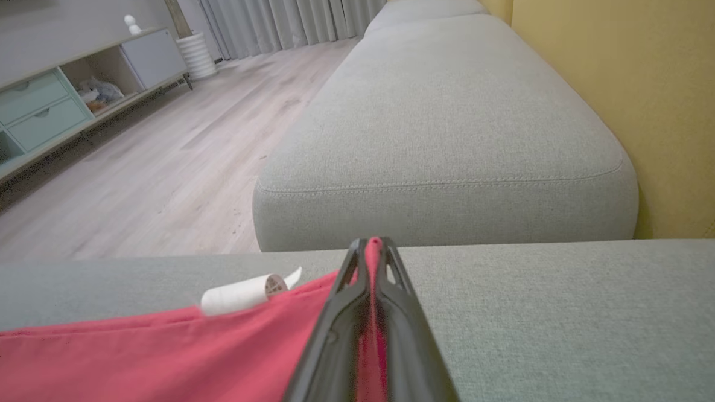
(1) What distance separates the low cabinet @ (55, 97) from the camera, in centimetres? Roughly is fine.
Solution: 169
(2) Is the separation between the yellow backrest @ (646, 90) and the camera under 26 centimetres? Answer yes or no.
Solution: No.
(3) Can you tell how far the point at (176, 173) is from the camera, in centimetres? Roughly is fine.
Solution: 138
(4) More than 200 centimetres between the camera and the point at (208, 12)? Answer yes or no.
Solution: Yes.
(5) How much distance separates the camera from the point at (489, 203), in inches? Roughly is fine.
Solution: 15
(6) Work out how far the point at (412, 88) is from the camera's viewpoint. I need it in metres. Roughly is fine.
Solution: 0.57
